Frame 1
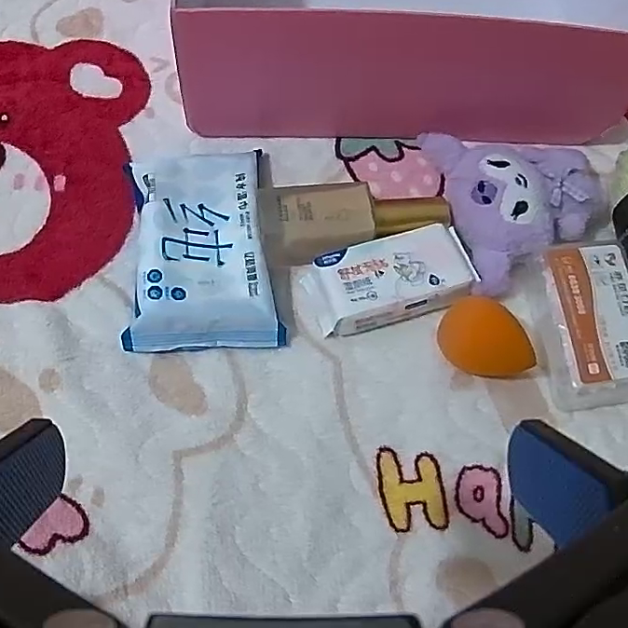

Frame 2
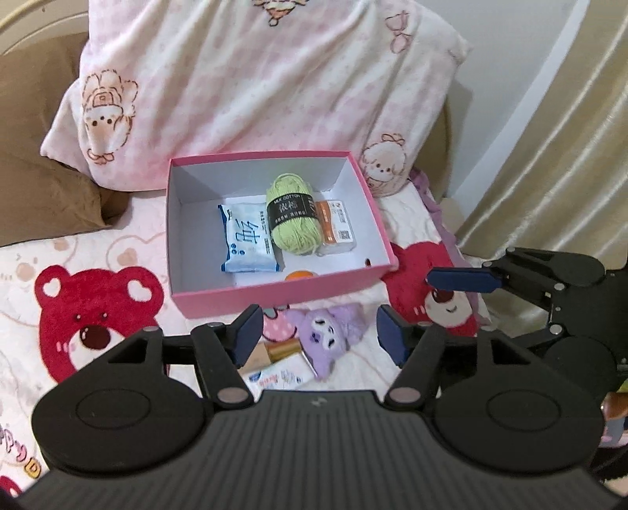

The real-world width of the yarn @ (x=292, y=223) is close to 7 cm.
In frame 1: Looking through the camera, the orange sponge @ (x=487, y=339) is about 32 cm away.
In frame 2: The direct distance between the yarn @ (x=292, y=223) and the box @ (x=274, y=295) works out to 11 cm.
